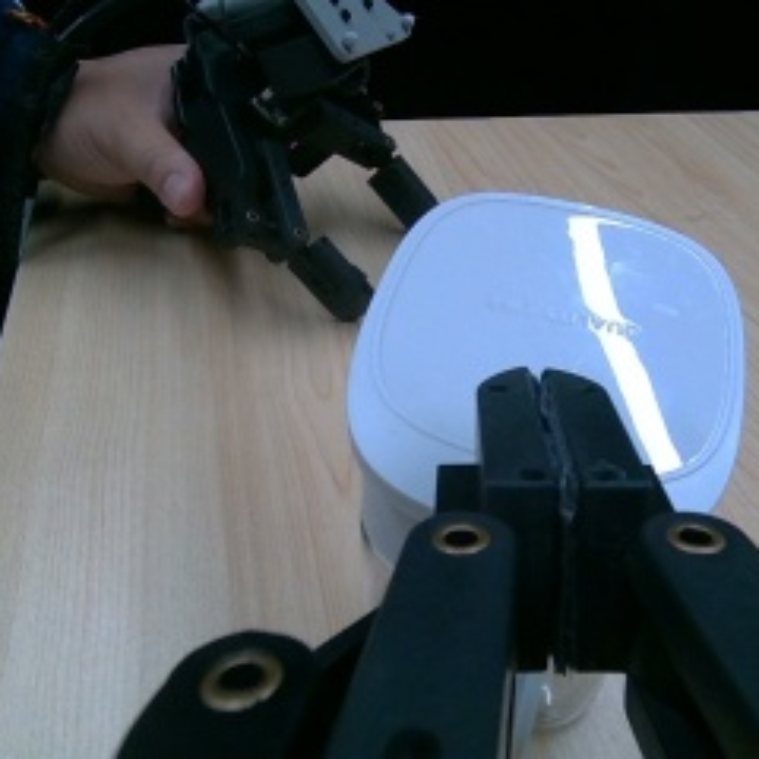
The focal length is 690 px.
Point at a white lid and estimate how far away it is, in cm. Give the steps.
Location: (539, 283)
Edge pixels: (355, 355), (741, 355)
Size in pixels = 741 - 355 = 386 px
True size ≈ 7.5 cm
Distance = focal length × true size / size in pixels = 690 × 7.5 / 386 = 13.4 cm
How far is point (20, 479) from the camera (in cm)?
24.0
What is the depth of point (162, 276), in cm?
33.0
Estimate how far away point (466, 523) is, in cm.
7.3
